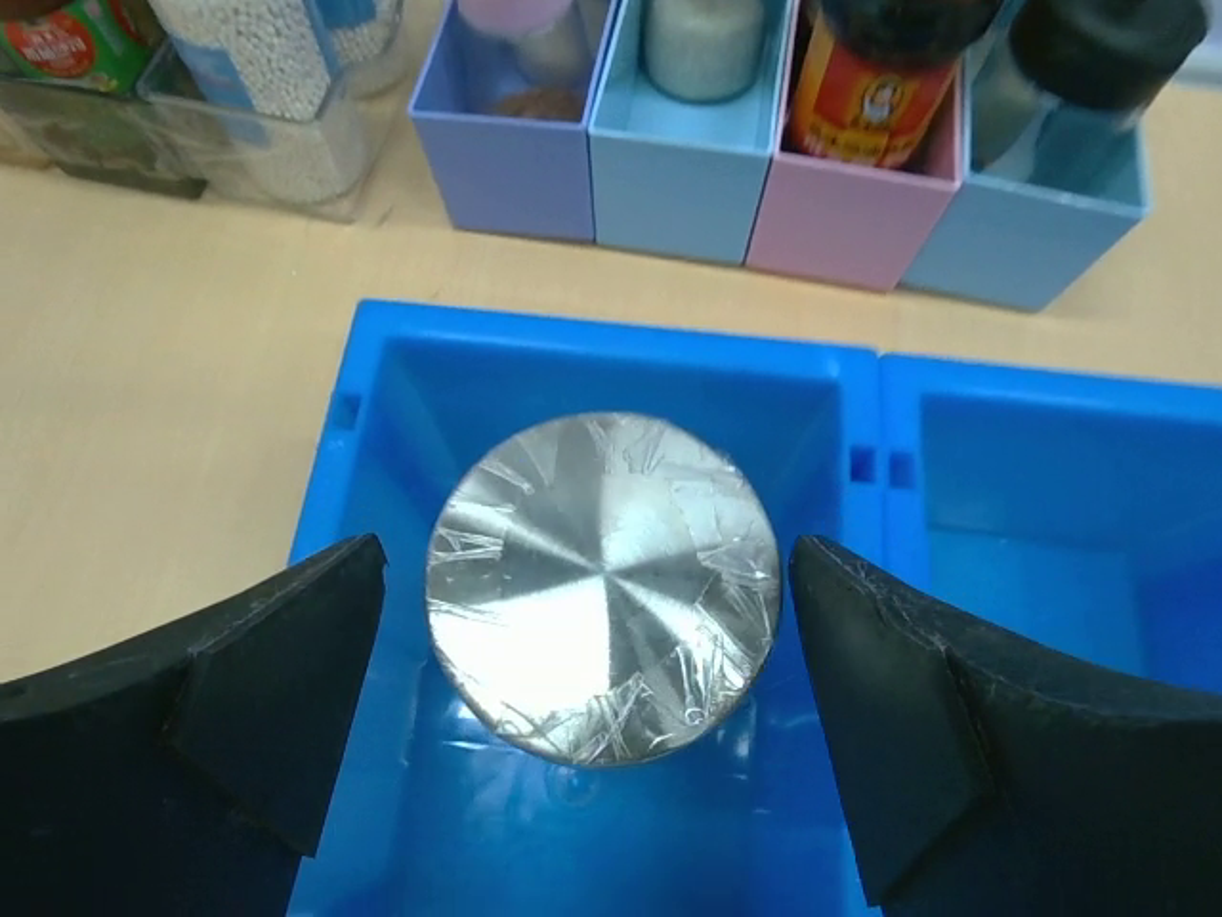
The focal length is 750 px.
Q1. Would you mind estimating how wide the flat silver lid is, in cm?
A1. 6.2 cm

Q2. Distance of the blue three-part bin from the lens, in cm?
A2. 21.4 cm

